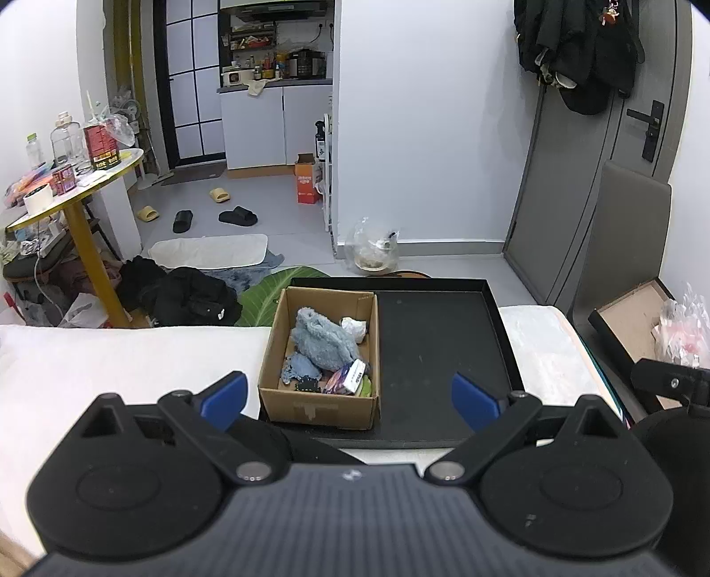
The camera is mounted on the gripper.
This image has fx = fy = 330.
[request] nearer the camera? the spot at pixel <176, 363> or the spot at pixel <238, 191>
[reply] the spot at pixel <176, 363>
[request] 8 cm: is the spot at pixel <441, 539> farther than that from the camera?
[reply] no
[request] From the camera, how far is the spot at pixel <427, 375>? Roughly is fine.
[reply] 51 cm
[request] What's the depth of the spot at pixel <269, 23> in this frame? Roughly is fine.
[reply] 187 cm
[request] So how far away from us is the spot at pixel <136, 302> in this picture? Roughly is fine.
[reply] 116 cm
